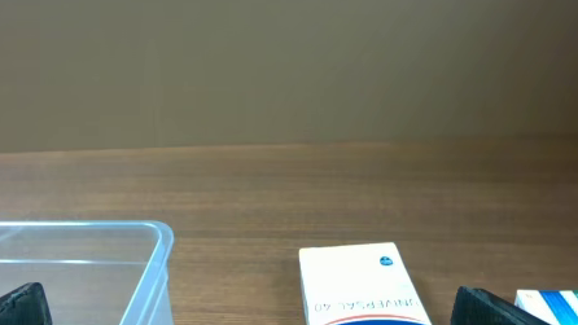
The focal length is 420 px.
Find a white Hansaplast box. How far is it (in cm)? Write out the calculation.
Location: (367, 321)
Edge pixels: (305, 318), (421, 305)
Size in the image = √((421 − 305)² + (318 − 305)²) = 117 px
Real size ≈ 8.0 cm
Distance = focal length × real size ÷ size in the image = 420 × 8.0 ÷ 117 = 28.7 cm
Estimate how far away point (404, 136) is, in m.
0.625
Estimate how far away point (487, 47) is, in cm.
56.0
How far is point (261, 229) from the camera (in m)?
0.443
